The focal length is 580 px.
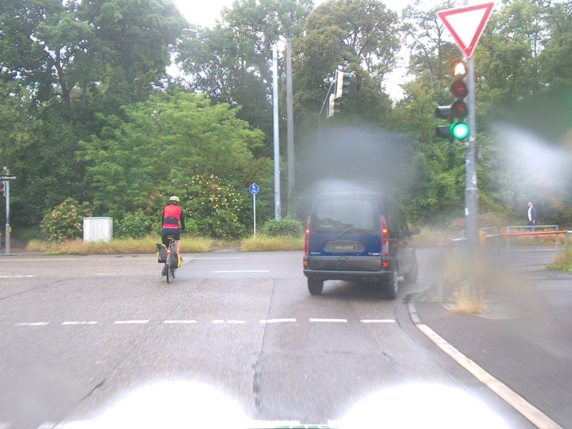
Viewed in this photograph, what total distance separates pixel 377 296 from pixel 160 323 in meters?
4.01

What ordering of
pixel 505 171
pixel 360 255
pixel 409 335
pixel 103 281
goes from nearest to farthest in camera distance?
pixel 409 335 → pixel 360 255 → pixel 103 281 → pixel 505 171

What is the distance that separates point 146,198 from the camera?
95.5 ft

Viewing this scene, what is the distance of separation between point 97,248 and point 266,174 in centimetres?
1275

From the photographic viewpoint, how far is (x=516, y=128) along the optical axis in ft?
125

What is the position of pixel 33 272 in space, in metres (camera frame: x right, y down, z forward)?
(-6.68, 1.46, 15.30)

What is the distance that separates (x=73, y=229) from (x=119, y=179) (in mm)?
3397

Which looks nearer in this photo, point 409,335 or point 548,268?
point 409,335

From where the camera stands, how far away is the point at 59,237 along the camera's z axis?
29695mm

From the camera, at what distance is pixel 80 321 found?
8.13 metres

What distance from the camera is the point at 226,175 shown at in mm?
32054

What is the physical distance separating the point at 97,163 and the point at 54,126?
3.27 m

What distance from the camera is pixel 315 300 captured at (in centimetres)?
972

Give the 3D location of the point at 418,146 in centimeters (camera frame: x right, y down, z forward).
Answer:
(791, -385, 3443)

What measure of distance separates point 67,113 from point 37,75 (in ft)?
8.32

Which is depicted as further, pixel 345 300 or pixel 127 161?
pixel 127 161

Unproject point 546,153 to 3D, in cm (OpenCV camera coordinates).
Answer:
(1413, -316, 3124)

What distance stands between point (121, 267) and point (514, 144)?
25.4m

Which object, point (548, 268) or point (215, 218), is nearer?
point (548, 268)

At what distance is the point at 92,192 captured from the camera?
31721mm

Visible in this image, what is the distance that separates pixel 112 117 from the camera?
3073 cm

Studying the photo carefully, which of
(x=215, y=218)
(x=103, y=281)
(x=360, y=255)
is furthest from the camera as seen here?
(x=215, y=218)

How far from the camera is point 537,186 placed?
31312 millimetres
